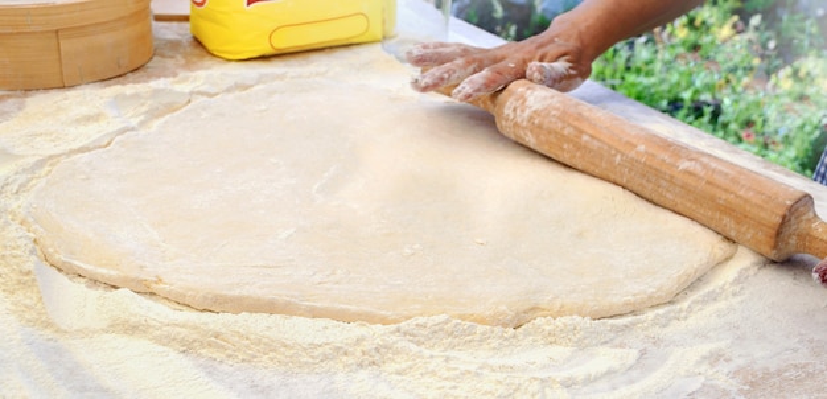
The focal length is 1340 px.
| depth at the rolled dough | 100 centimetres |
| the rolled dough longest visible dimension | 52 centimetres |
